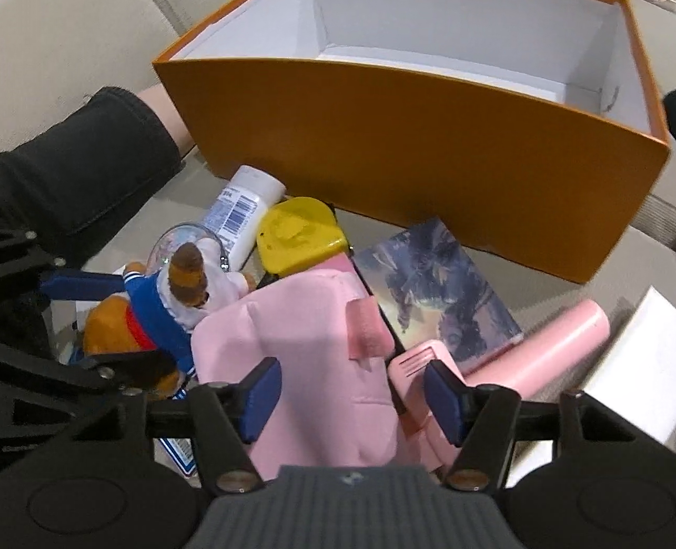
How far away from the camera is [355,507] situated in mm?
50

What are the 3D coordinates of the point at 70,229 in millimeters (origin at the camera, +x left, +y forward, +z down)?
(220, 269, -37)

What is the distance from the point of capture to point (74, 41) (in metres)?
0.32

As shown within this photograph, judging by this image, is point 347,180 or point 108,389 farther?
point 347,180

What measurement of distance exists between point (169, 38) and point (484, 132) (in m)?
0.41

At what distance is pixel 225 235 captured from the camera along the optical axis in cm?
25.4

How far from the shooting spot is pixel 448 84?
14.8 centimetres

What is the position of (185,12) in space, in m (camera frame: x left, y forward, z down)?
(0.192, 0.382, -0.322)

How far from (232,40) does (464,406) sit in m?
0.30

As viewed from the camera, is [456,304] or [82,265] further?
[82,265]

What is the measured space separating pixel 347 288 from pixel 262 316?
3.6 centimetres

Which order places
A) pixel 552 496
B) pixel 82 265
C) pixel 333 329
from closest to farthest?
pixel 552 496
pixel 333 329
pixel 82 265

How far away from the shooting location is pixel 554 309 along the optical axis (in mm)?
205

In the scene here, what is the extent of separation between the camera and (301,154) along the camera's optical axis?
0.24 metres

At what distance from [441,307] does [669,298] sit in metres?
0.17

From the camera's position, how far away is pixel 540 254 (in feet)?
0.69

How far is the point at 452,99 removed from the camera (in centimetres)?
15.4

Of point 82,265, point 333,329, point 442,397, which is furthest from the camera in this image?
point 82,265

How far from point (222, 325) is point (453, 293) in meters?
0.12

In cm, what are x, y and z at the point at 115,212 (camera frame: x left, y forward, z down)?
(19.1, 29.8, -5.3)

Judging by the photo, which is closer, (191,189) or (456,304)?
(456,304)

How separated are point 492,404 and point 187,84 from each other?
247mm

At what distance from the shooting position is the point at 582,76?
0.28 m
